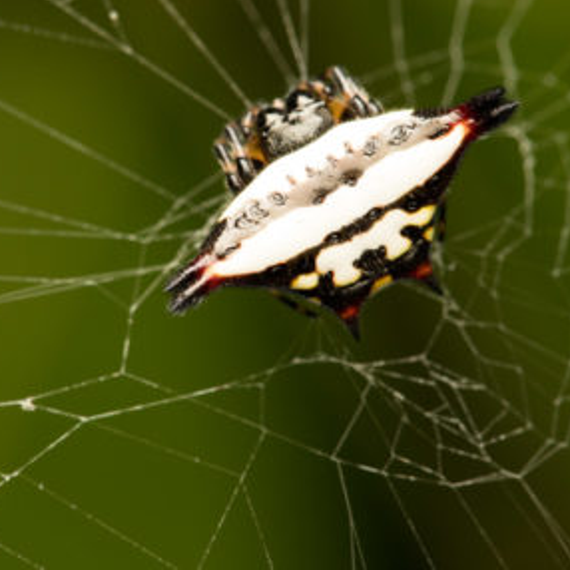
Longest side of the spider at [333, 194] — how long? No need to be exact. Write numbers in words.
One centimetre

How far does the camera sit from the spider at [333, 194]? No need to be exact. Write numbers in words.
Four centimetres

